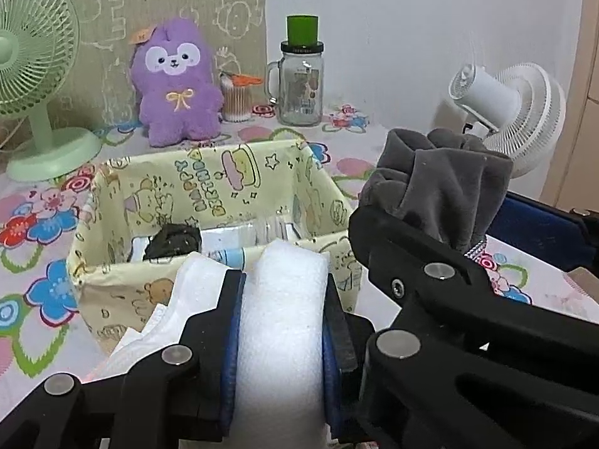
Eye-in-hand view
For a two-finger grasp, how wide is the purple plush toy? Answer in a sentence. I'd put it at 123 mm.
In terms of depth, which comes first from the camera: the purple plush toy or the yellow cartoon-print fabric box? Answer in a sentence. That's the yellow cartoon-print fabric box.
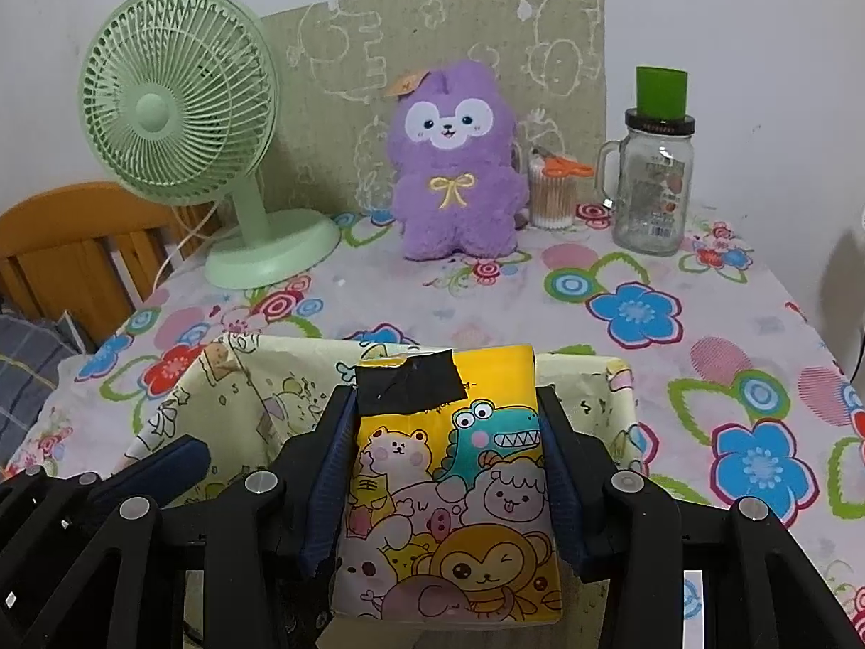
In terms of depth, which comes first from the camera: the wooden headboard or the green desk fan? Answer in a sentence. That's the green desk fan.
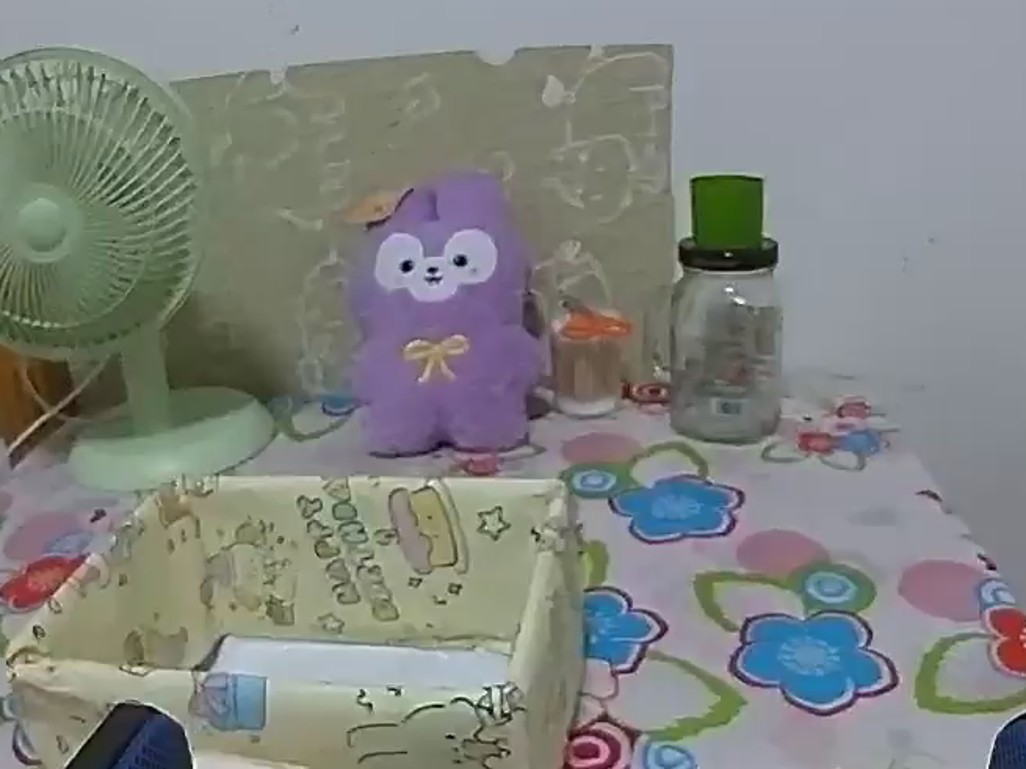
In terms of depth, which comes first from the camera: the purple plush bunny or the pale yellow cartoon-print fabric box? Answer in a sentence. That's the pale yellow cartoon-print fabric box.
